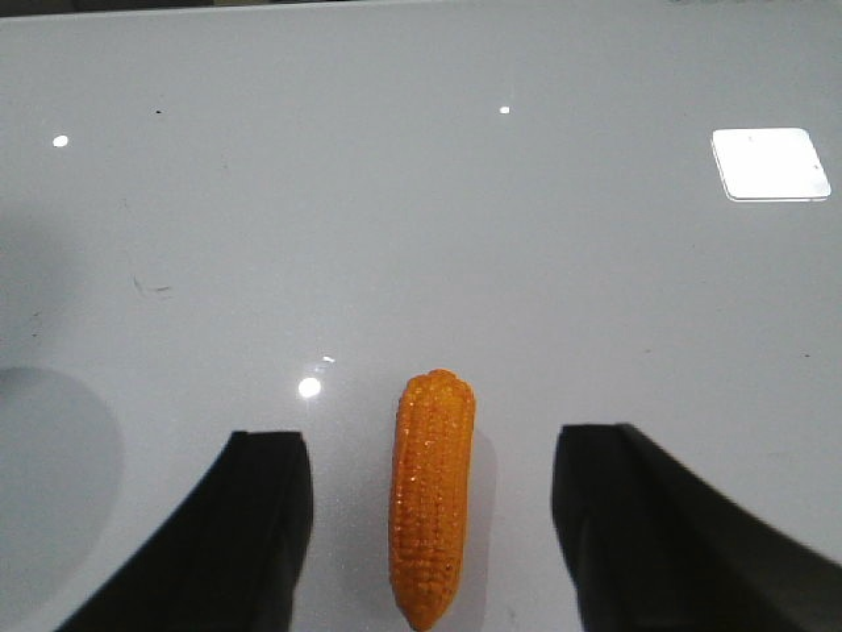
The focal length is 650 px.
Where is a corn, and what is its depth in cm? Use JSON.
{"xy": [428, 512], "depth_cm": 33.1}
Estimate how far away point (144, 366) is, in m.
0.442
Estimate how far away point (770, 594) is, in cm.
7.0
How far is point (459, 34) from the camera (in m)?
0.661
